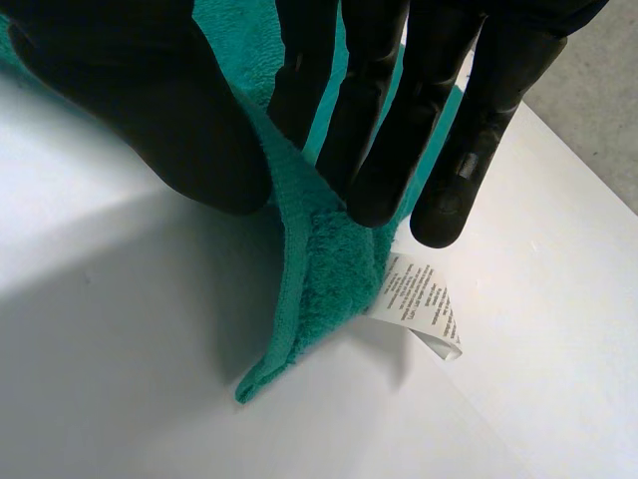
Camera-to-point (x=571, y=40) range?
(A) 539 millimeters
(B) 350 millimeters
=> (A)
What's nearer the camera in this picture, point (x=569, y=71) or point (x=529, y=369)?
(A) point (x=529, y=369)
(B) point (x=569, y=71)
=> (A)
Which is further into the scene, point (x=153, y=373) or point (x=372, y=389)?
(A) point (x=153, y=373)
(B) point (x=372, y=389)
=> (B)
